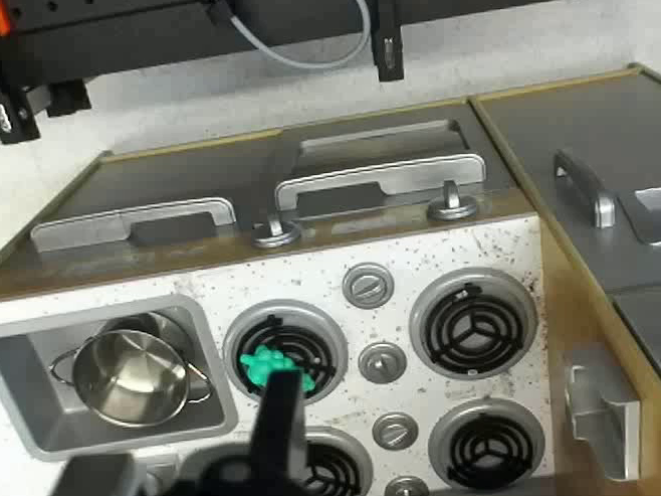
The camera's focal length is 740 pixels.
Prompt: How broad is the pot at (132, 377)?
Response: 129 millimeters

Prompt: If I drew a straight line from the pot at (132, 377) to the sink at (13, 374), how long would it be?
Response: 127 millimeters

Prompt: what depth is the sink at (13, 374) at
Response: 817 millimeters

